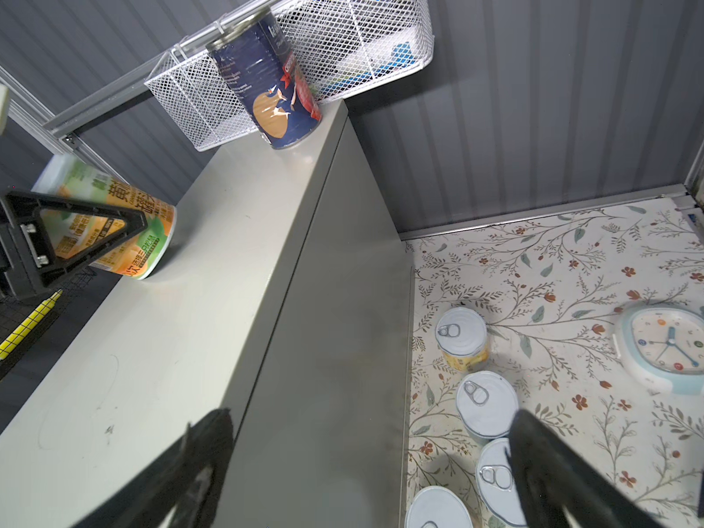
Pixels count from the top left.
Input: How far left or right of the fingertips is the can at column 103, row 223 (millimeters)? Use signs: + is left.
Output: 212
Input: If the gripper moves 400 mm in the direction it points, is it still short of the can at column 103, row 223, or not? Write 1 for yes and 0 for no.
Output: 0
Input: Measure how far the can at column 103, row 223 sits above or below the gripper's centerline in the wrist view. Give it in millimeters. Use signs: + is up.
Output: 3
